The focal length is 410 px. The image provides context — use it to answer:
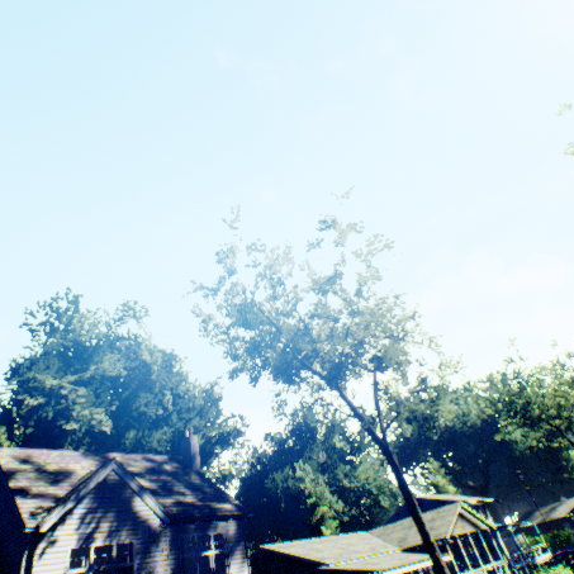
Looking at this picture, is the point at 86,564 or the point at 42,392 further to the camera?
the point at 42,392

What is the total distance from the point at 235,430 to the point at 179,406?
11310 mm

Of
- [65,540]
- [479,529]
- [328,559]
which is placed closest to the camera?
[65,540]

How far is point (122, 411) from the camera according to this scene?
158 ft

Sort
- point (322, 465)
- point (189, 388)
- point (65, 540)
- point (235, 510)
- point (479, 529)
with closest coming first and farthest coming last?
point (65, 540)
point (235, 510)
point (479, 529)
point (189, 388)
point (322, 465)

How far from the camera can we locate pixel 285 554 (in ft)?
108

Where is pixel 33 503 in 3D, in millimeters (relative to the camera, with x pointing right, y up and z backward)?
(-10014, -8557, -16048)

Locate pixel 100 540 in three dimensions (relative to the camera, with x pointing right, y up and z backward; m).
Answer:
(-7.41, -9.99, -16.45)

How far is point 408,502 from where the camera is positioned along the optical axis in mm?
23762

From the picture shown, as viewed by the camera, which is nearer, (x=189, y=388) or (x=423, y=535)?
(x=423, y=535)

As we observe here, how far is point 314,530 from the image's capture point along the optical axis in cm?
6131

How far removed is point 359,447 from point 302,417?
11.4 meters

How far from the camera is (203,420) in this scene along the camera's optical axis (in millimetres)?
61235

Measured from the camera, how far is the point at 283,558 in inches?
1318

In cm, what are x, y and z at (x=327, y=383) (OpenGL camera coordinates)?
(222, -576, -2501)

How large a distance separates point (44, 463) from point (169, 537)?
7.02 meters

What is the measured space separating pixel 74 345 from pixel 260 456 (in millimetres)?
46814

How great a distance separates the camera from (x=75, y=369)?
47.3 meters

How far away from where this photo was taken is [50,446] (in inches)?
1617

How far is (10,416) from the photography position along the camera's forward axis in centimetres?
3952

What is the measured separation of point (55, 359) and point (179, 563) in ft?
87.9

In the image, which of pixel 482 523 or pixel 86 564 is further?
pixel 482 523

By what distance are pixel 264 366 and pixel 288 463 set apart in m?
56.0
